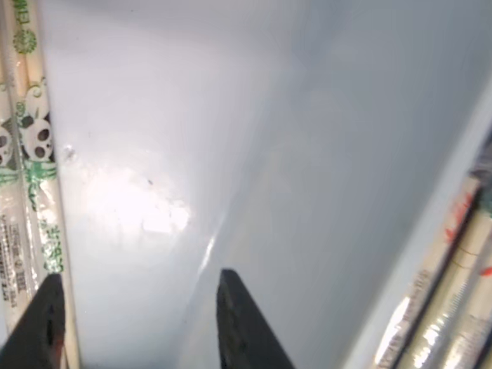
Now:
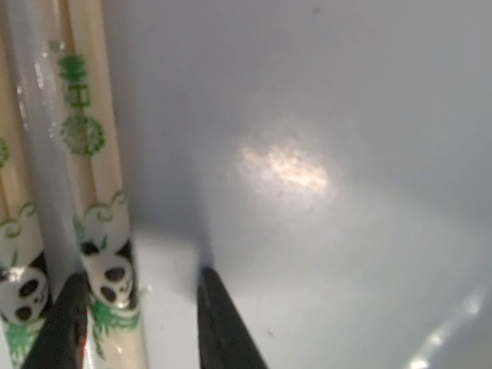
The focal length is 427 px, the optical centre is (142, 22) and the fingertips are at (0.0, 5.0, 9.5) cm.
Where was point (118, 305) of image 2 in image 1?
[45, 159]
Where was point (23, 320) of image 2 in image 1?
out of view
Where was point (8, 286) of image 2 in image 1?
out of view
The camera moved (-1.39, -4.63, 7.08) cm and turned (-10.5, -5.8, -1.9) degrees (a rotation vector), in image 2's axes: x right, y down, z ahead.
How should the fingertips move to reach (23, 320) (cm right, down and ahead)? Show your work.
In image 1: out of view, so can't triangulate
Depth ~ 9.0 cm
Right of the camera ~ -2.5 cm
Down from the camera ~ 5.8 cm
Offset = (right, down, depth) - fingertips = (-2.5, 5.8, 9.0) - (0.0, 5.0, 9.5) = (-2.5, 0.8, -0.5) cm
Is that point where the fingertips would close? maybe
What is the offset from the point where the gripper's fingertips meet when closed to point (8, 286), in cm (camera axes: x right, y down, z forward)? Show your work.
In image 1: out of view, so can't triangulate
Depth ~ 8.7 cm
Right of the camera ~ -2.7 cm
Down from the camera ~ 5.0 cm
Offset = (right, down, depth) - fingertips = (-2.7, 5.0, 8.7) - (0.0, 5.0, 9.5) = (-2.7, 0.0, -0.8) cm
Is that point where the fingertips would close? maybe
